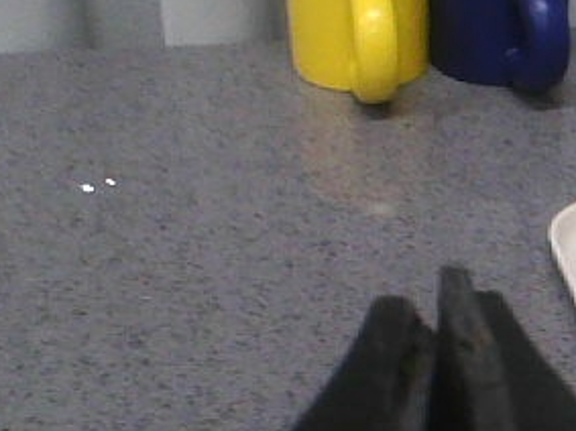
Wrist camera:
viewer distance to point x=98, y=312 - 17.2 inches
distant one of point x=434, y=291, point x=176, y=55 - Point x=176, y=55
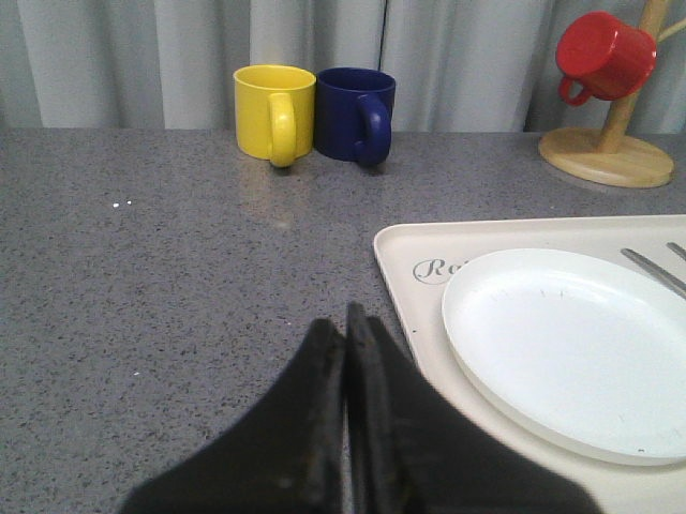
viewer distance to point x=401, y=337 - 13.9 inches
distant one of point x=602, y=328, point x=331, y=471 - Point x=602, y=328
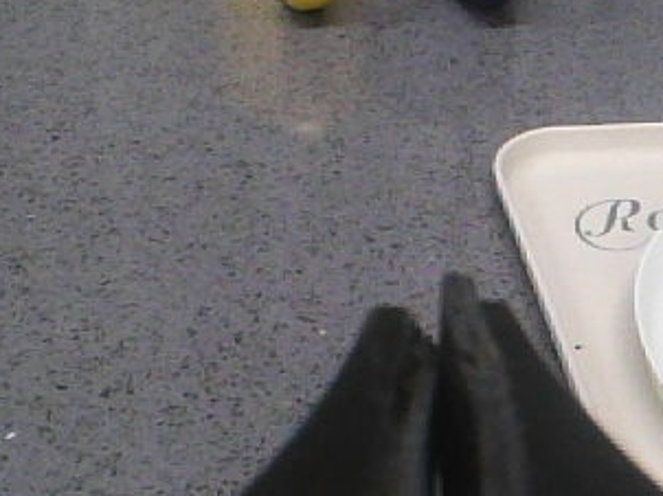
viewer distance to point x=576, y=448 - 3.3 inches
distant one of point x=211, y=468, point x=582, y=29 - Point x=582, y=29
